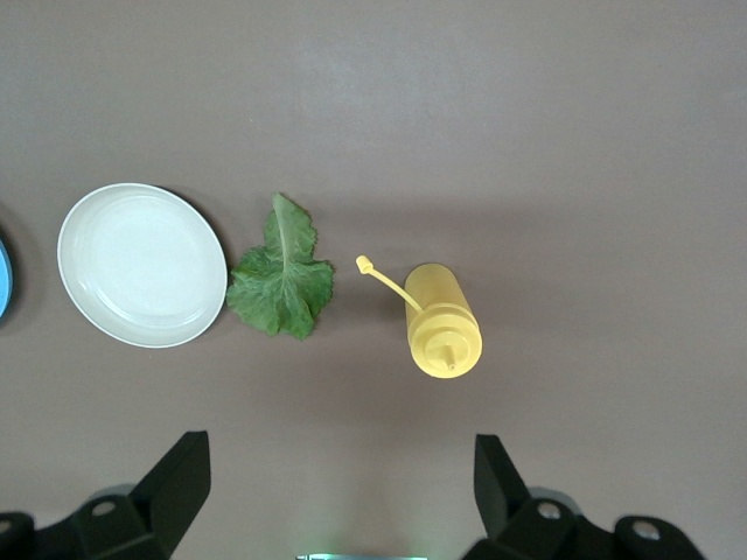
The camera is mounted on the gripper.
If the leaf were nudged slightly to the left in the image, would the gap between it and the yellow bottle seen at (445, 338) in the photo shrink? No.
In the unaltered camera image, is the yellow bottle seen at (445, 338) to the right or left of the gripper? Right.
